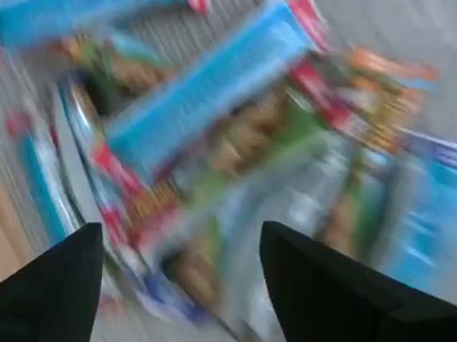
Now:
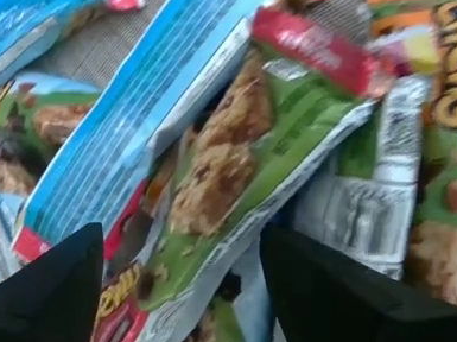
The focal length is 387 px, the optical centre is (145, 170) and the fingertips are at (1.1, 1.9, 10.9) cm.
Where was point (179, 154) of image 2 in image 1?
[221, 126]
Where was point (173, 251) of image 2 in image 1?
[211, 184]
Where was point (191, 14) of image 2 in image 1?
[252, 41]
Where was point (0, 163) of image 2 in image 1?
[76, 90]
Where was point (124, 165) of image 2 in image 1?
[188, 123]
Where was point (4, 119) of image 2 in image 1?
[88, 59]
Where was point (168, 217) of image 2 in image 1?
[208, 162]
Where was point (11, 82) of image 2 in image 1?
[94, 32]
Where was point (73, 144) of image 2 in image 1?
[158, 99]
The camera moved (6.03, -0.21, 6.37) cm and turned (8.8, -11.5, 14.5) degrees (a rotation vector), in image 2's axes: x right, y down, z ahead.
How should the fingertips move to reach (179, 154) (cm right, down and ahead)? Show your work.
Match in image 1: (221, 126)
Lens distortion: small
Corrected for the turn = (221, 126) rotated by (-8.8, 11.5, -14.5) degrees = (297, 156)
Shift in x = 297 - 179 = 118 px
Pixels from centre = 297 - 145 = 152 px
Depth = (focal length · move right - pixels from centre · move ahead) / shift = (387 · 6.03 - 152 · 6.37) / 118 = (2333.61 - 968.24) / 118 = 1365.37 / 118 = 11.6 cm
Right of the camera = (x - centre x) · depth / focal length = (179 - 145) · 11.6 / 387 = 1.0 cm
Down from the camera = (y - centre y) · depth / focal length = (154 - 170) · 11.6 / 387 = -0.5 cm
Offset = (right, down, depth) - fingertips = (1.0, -0.5, 11.6) - (1.1, 1.9, 10.9) = (-0.1, -2.4, 0.7) cm
Between the fingers? no
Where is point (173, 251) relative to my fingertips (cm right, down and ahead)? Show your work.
Match in image 1: (211, 184)
Lens distortion: small
Corrected for the turn = (211, 184) rotated by (-8.8, 11.5, -14.5) degrees = (305, 218)
Shift in x = 305 - 173 = 132 px
Pixels from centre = 305 - 145 = 160 px
Depth = (focal length · move right - pixels from centre · move ahead) / shift = (387 · 6.03 - 160 · 6.37) / 132 = (2333.61 - 1019.2) / 132 = 1314.41 / 132 = 10.0 cm
Right of the camera = (x - centre x) · depth / focal length = (173 - 145) · 10.0 / 387 = 0.7 cm
Down from the camera = (y - centre y) · depth / focal length = (251 - 170) · 10.0 / 387 = 2.1 cm
Offset = (right, down, depth) - fingertips = (0.7, 2.1, 10.0) - (1.1, 1.9, 10.9) = (-0.4, 0.2, -0.9) cm
Between the fingers? yes
